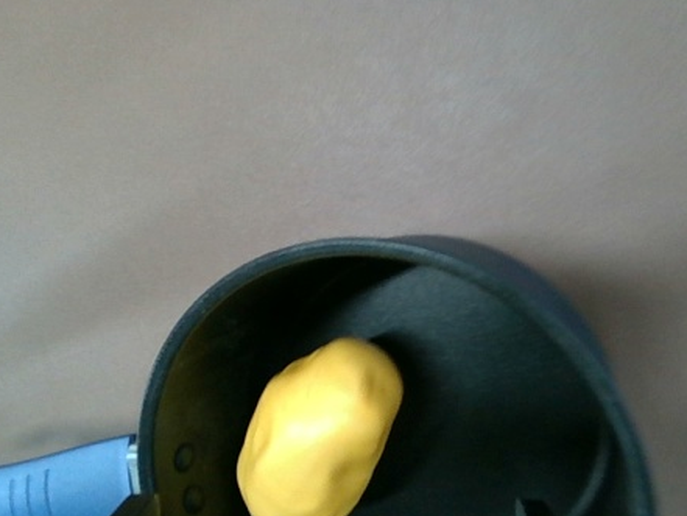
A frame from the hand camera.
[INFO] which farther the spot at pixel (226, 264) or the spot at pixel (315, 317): the spot at pixel (226, 264)
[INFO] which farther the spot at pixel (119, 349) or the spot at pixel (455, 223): the spot at pixel (119, 349)
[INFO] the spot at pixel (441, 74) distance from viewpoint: 24 cm
